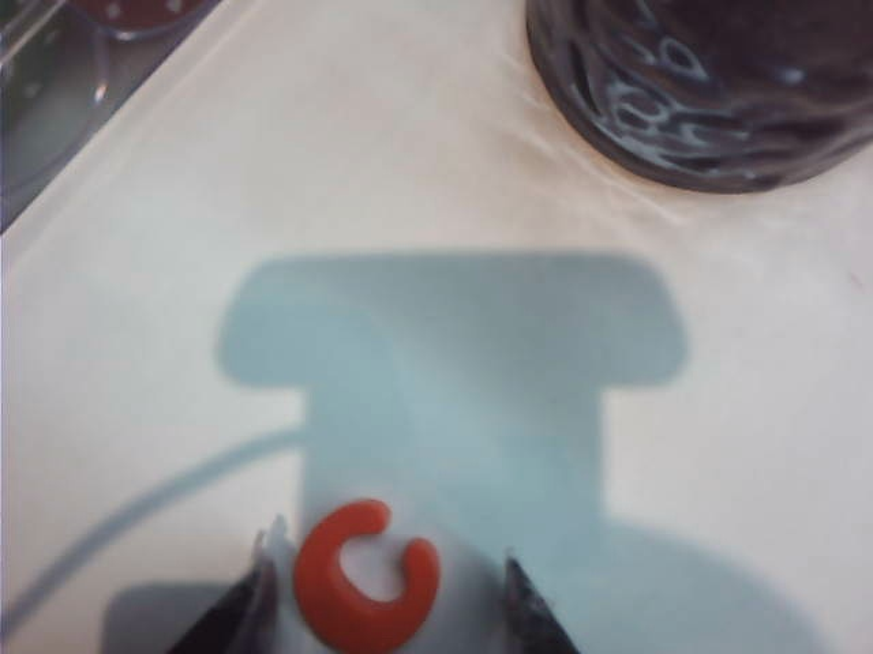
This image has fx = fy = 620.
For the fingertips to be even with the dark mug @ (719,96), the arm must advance 2.6 cm.
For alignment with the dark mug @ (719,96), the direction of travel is right.
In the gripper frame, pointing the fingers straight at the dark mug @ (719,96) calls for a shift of 4.5 cm to the right and 6.4 cm up.
